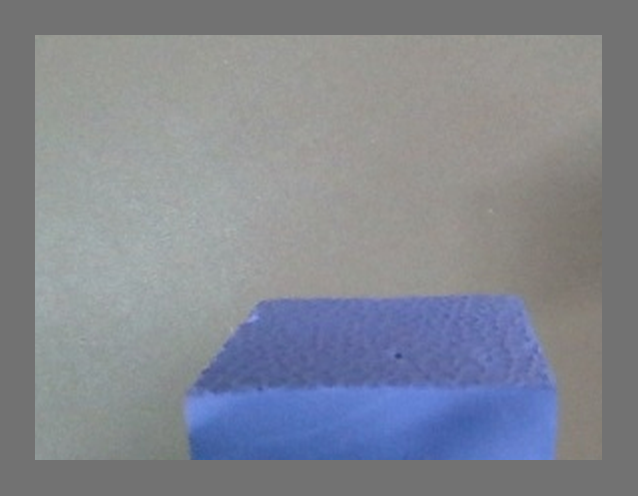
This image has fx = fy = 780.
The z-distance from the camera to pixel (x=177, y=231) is 340 mm.
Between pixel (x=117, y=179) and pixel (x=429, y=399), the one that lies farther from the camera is pixel (x=117, y=179).
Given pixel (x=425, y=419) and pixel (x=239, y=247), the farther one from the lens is pixel (x=239, y=247).
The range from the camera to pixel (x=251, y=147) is 327 mm.
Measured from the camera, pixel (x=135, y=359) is 354 mm away.
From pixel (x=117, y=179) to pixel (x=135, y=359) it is 79 mm.
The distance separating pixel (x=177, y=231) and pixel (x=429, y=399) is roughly 235 mm.
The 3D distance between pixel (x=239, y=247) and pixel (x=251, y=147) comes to 42 mm.
